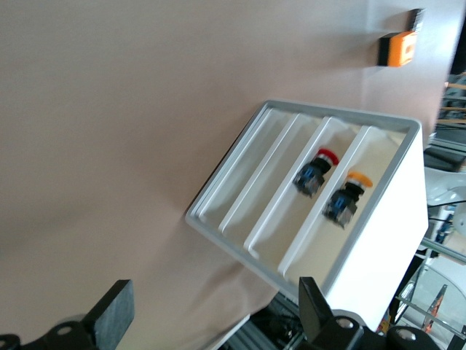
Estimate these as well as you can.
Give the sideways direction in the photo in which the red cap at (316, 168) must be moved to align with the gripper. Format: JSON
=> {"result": "left"}
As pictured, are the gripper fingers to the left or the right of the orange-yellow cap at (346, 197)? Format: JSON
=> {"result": "left"}
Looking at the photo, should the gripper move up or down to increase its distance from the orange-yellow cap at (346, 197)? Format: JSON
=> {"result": "down"}
